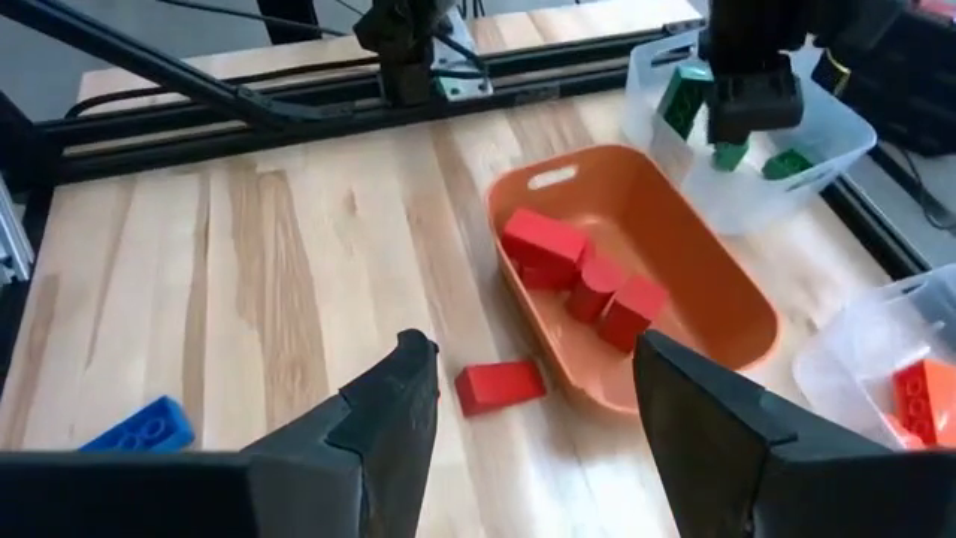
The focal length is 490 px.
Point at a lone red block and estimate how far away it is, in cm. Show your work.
Pixel: (501, 384)
Edge pixels: (457, 395), (540, 371)
Size in the image = sqrt((540 - 457)**2 + (395 - 371)**2) = 86 px
Real size ~ 6.6 cm
Depth = focal length * real size / size in the image = 490 * 6.6 / 86 = 37.6 cm
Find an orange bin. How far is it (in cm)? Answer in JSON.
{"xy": [717, 323], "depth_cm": 36.8}
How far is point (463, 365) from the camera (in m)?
0.378
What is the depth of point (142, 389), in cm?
36.0
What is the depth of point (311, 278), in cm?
41.7
